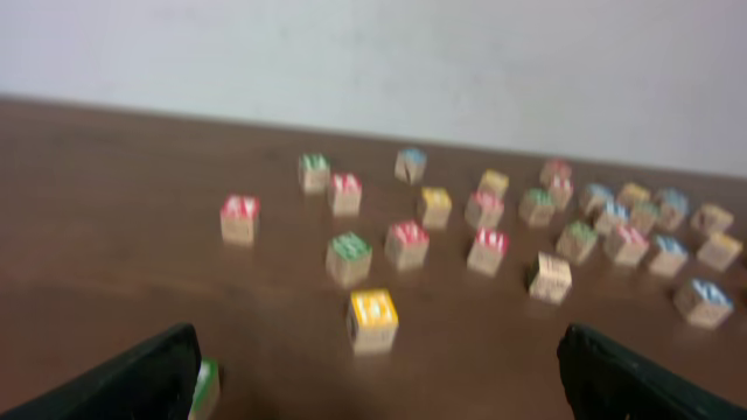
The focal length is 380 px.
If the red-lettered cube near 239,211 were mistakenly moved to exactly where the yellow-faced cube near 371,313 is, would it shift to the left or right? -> right
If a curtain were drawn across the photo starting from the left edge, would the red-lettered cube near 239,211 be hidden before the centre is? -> yes
